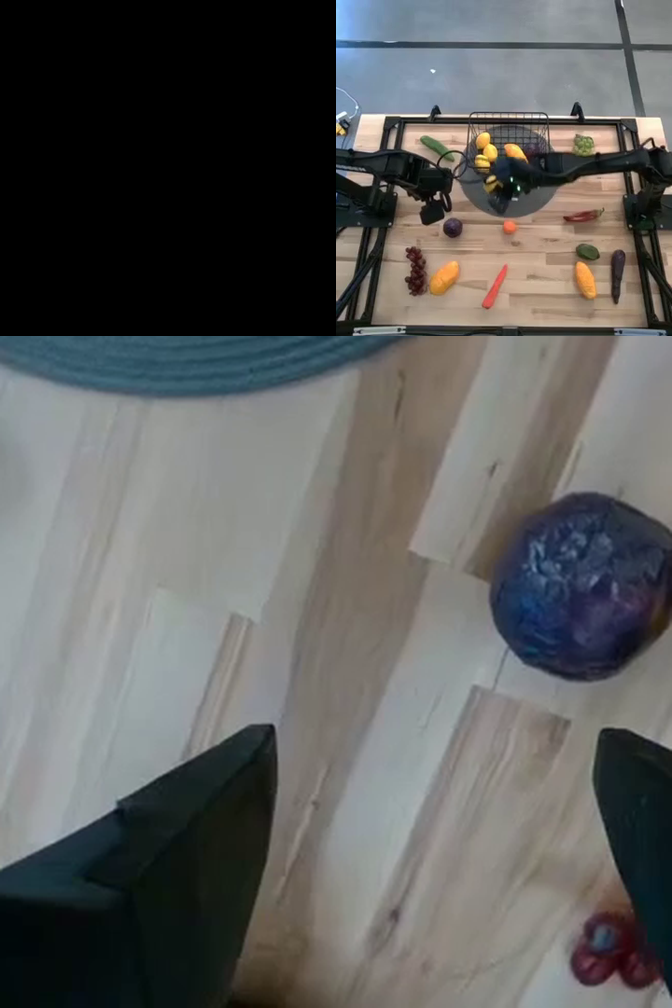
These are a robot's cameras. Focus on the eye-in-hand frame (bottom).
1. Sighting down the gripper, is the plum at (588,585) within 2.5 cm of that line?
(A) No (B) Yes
A
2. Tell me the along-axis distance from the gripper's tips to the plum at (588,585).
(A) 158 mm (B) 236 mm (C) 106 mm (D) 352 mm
C
